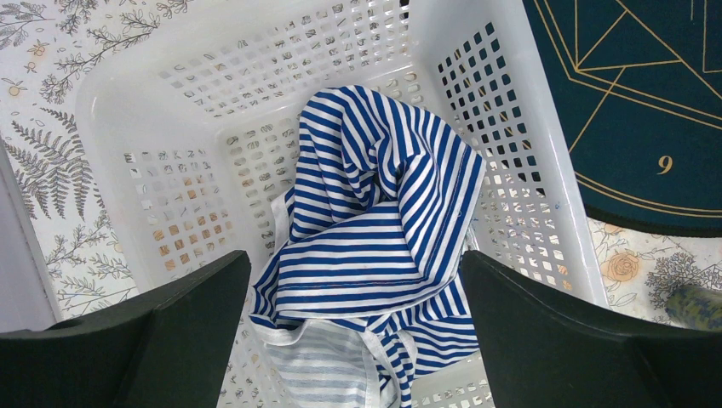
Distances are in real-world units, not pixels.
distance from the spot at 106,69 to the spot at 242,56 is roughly 7.8cm
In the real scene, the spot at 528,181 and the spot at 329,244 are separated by 14.4cm, point to point.
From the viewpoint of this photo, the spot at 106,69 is 20.5cm away.
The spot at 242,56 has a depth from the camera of 24.3cm.
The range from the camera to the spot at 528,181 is 23.1cm.
